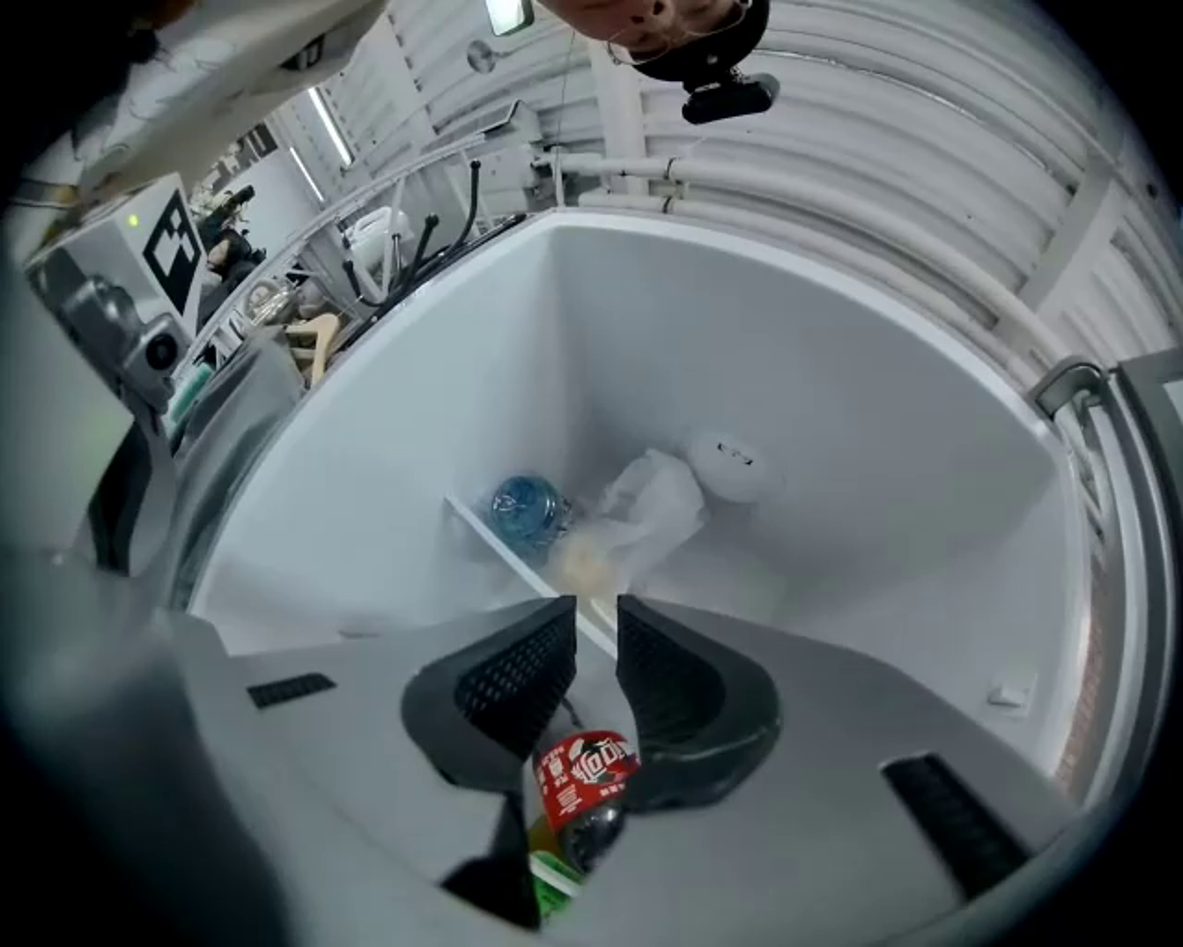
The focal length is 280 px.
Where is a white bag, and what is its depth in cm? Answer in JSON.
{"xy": [651, 507], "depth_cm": 30.3}
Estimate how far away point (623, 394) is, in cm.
31.7
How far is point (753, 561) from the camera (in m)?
0.42
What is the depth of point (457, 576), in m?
0.34
